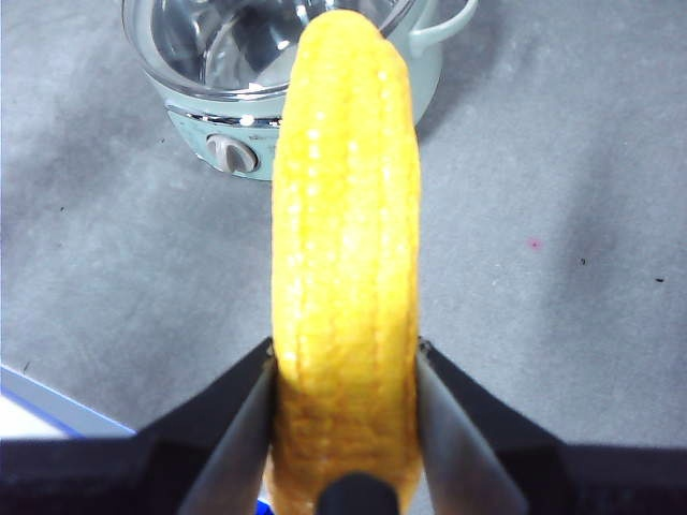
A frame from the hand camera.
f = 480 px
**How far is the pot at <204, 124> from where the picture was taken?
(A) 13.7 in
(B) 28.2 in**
A

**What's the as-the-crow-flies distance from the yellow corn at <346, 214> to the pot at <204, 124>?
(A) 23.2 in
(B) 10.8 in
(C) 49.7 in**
B

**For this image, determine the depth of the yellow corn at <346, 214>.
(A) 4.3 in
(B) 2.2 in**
A

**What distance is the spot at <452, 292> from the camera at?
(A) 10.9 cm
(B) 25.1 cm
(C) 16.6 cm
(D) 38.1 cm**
D

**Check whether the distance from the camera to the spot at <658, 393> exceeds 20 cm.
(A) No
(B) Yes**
B

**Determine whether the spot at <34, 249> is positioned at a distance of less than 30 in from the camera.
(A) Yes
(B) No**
A

